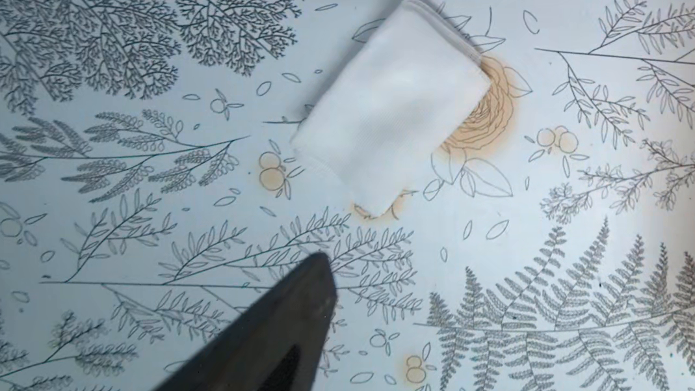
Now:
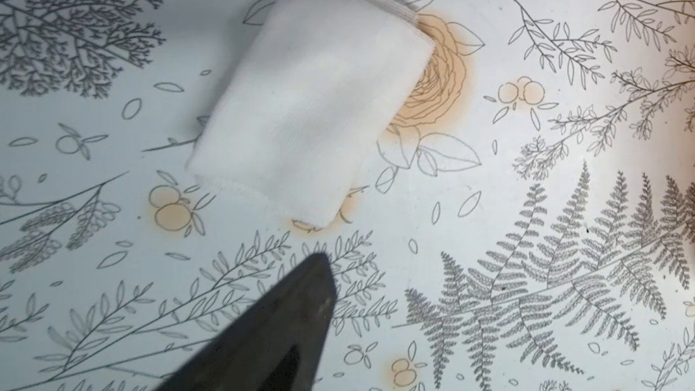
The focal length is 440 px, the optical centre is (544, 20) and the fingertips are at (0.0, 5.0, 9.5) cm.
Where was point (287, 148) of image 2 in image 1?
[363, 143]
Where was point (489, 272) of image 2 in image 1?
[504, 298]
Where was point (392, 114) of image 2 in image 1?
[447, 134]
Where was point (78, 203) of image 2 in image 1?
[213, 152]
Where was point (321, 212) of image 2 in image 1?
[377, 203]
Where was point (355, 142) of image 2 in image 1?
[414, 150]
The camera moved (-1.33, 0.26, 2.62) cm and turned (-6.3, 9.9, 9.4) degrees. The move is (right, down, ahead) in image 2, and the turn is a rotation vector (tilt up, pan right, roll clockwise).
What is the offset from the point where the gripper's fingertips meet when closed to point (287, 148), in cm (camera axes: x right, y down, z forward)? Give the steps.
Same point in image 1: (363, 143)
Lens distortion: small
Corrected for the turn = (363, 143) rotated by (6.3, -9.9, -9.4) degrees = (295, 136)
Shift in y = 136 − 148 = -12 px
Pixels from centre = 136 − 20 = 116 px
Depth = (focal length × move down − pixels from centre × move ahead) ÷ shift = (440 × 0.26 − 116 × 2.62) ÷ (-12) = (114.4 − 303.92) ÷ (-12) = -189.52 ÷ (-12) = 15.8 cm
Right of the camera ≈ -9.3 cm
Down from the camera ≈ 4.3 cm
Offset = (right, down, depth) − fingertips = (-9.3, 4.3, 15.8) − (0.0, 5.0, 9.5) = (-9.3, -0.7, 6.3) cm
Would closing now pinch that exact spot? no
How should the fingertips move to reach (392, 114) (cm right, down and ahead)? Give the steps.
Same point in image 1: (447, 134)
Lens distortion: small
Corrected for the turn = (447, 134) rotated by (6.3, -9.9, -9.4) degrees = (384, 109)
Shift in x = 384 − 392 = -8 px, too small to triangulate
Estimated depth ≈ 15.9 cm
Right of the camera ≈ -5.5 cm
Down from the camera ≈ 3.2 cm
Offset = (right, down, depth) − fingertips = (-5.5, 3.2, 15.9) − (0.0, 5.0, 9.5) = (-5.5, -1.8, 6.4) cm
Would closing now pinch that exact spot? no
